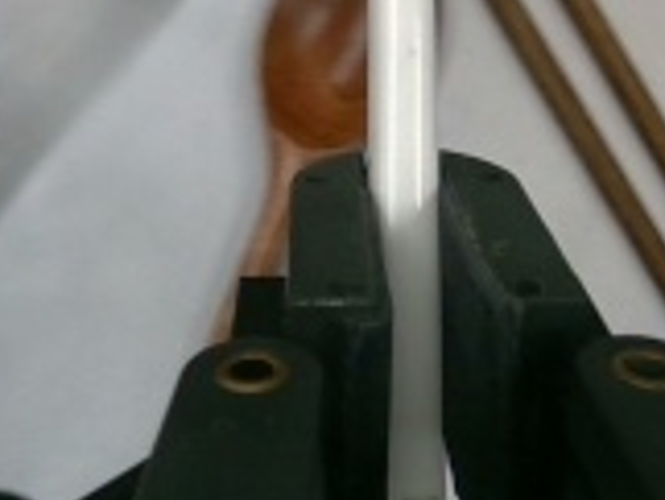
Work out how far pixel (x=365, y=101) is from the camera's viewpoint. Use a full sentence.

The camera is separated from pixel (x=365, y=101) by 8.3 inches.

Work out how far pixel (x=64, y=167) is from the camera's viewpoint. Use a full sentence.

The camera is separated from pixel (x=64, y=167) by 8.6 inches.

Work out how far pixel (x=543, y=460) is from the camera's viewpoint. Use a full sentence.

The camera is separated from pixel (x=543, y=460) by 3.1 inches.

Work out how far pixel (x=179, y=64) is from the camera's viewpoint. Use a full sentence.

The camera is separated from pixel (x=179, y=64) by 8.9 inches.

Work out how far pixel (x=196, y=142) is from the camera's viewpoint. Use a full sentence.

The camera is separated from pixel (x=196, y=142) by 8.7 inches.

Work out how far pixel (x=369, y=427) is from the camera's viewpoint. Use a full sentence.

The camera is separated from pixel (x=369, y=427) by 3.2 inches.

